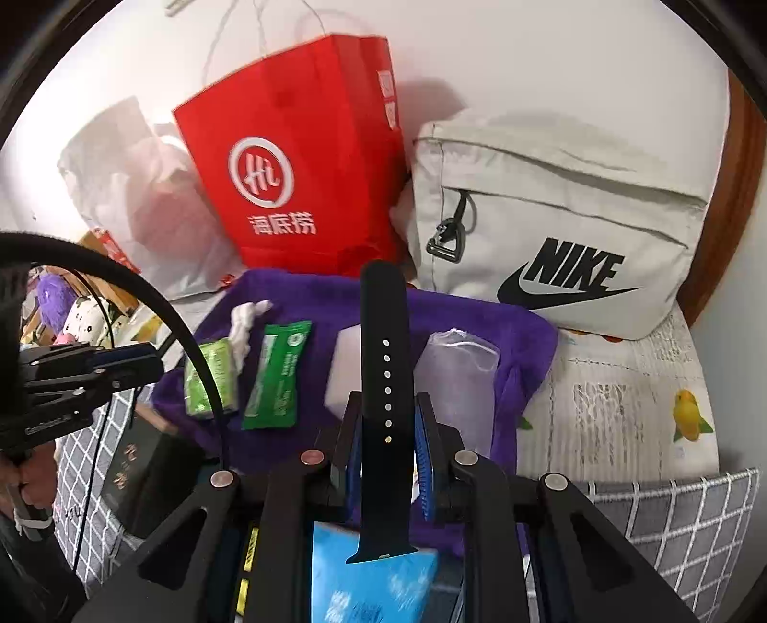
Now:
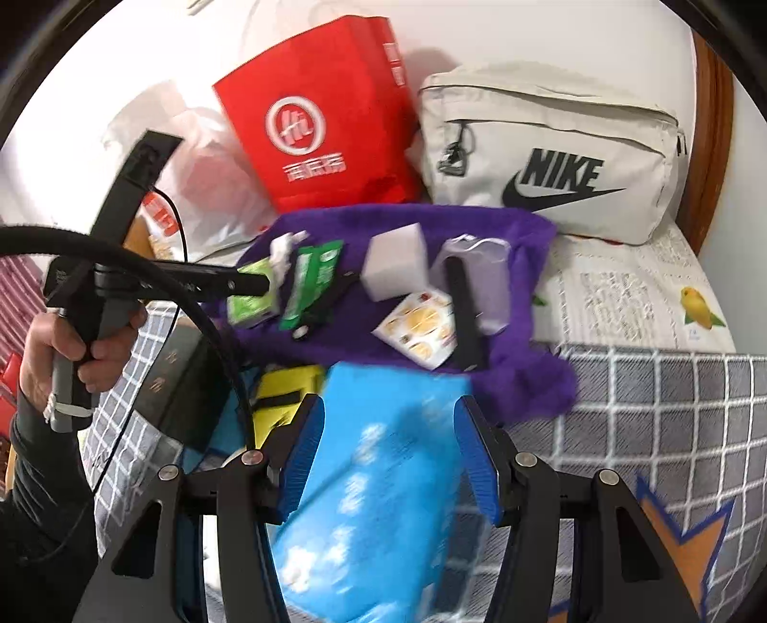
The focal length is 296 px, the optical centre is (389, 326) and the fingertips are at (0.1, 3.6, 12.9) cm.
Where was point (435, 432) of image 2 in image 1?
[402, 607]
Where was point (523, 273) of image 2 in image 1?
[514, 405]
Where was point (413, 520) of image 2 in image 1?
out of view
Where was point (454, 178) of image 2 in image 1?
[445, 262]
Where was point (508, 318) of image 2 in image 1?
[490, 448]
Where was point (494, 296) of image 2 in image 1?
[478, 415]
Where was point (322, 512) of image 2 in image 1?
out of view
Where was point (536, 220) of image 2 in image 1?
[535, 323]
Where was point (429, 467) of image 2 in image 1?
out of view
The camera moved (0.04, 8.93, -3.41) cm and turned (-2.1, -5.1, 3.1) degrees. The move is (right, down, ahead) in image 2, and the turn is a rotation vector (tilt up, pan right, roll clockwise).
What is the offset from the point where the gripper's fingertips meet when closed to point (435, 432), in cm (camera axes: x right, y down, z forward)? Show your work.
Same point in image 1: (402, 607)
Lens distortion: too large to triangulate
Estimated depth ≈ 14.2 cm
Right of the camera ≈ 2.3 cm
Down from the camera ≈ 5.4 cm
From the fingertips = (right, down, depth) - fingertips = (2.3, 5.4, 14.2) - (0.1, 3.6, 12.9) = (2.2, 1.8, 1.3) cm
Between the fingers? no
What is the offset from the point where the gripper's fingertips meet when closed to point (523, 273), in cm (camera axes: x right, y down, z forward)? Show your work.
Same point in image 1: (514, 405)
Lens distortion: too large to triangulate
Estimated depth ≈ 22.5 cm
Right of the camera ≈ 11.1 cm
Down from the camera ≈ -4.4 cm
From the fingertips = (right, down, depth) - fingertips = (11.1, -4.4, 22.5) - (0.1, 3.6, 12.9) = (11.0, -8.0, 9.6) cm
Between the fingers? no
